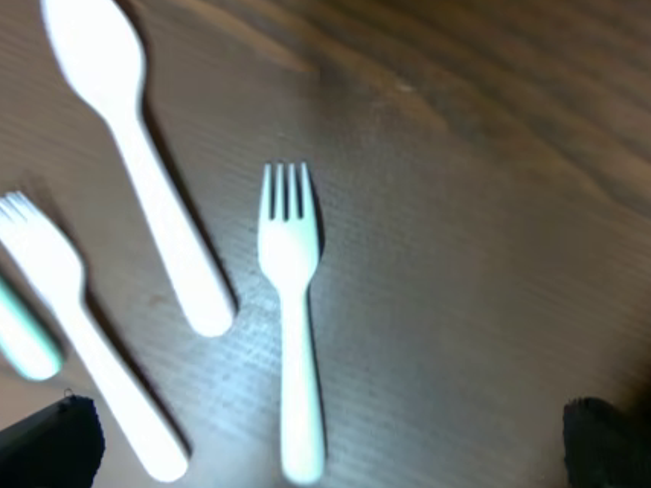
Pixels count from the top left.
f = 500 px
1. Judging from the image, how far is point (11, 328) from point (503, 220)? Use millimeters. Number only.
239
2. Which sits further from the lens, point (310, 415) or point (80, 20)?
point (310, 415)
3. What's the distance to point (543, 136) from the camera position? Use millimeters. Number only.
206
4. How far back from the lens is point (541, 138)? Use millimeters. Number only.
207
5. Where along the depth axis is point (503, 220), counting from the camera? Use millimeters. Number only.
216
